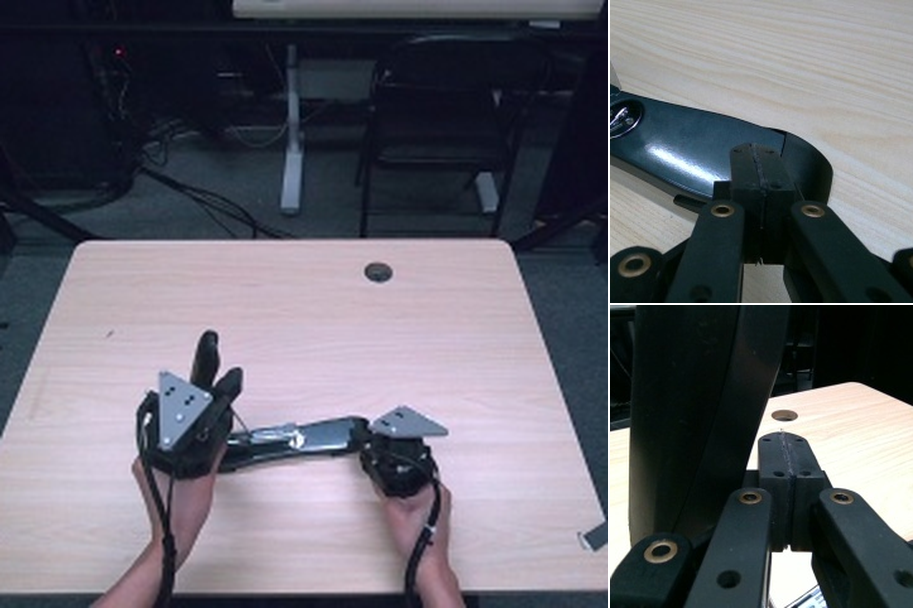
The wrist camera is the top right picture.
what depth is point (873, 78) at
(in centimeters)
Measured from the camera, point (873, 78) is 18.3 centimeters away.
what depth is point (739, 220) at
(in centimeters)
Measured from the camera, point (739, 220) is 6.6 centimeters away.
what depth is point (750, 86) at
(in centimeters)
Measured from the camera, point (750, 86) is 17.6 centimeters away.
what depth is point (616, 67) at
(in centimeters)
Measured from the camera, point (616, 67) is 18.6 centimeters away.
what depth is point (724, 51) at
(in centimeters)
Measured from the camera, point (724, 51) is 19.9 centimeters away.
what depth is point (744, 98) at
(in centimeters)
Measured from the camera, point (744, 98) is 16.8 centimeters away.
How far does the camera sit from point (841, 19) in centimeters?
From the viewpoint of this photo, point (841, 19) is 22.9 centimeters away.
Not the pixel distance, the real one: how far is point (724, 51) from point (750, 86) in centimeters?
The vector from point (724, 51) to point (750, 86) has a length of 4.5 centimeters.
